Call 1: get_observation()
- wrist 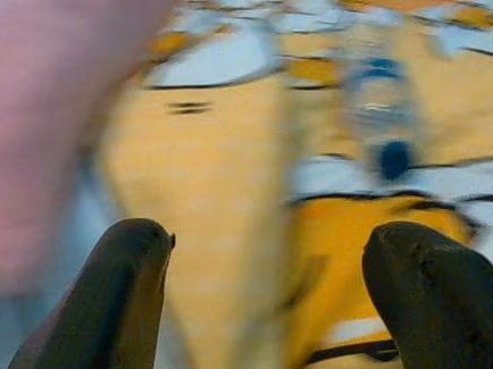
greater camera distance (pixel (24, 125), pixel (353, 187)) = pixel (353, 187)
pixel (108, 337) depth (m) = 0.061
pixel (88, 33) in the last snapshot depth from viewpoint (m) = 0.331
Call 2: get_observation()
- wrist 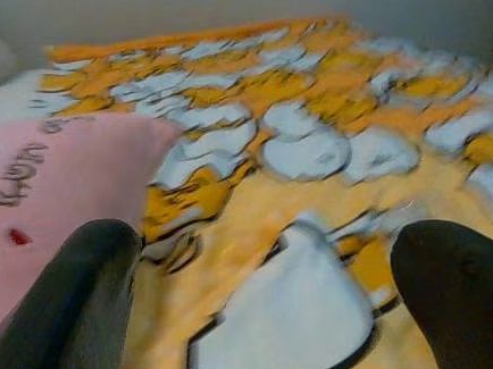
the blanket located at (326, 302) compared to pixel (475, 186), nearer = blanket located at (326, 302)
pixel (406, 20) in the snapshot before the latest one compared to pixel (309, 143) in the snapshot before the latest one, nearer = pixel (309, 143) in the snapshot before the latest one
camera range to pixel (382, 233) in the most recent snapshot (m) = 0.395
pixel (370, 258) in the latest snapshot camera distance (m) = 0.365
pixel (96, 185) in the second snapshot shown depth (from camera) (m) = 0.249
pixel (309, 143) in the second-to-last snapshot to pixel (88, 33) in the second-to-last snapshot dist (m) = 0.187
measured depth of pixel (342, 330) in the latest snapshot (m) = 0.248
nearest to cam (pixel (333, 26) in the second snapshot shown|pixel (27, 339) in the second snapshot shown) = pixel (27, 339) in the second snapshot shown
